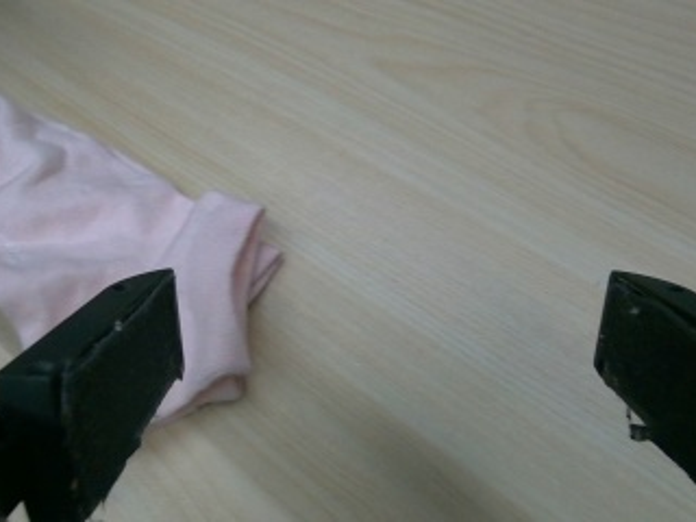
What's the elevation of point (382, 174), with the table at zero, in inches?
It's 0.0 inches up.

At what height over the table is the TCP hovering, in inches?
The tips are 2.4 inches up.

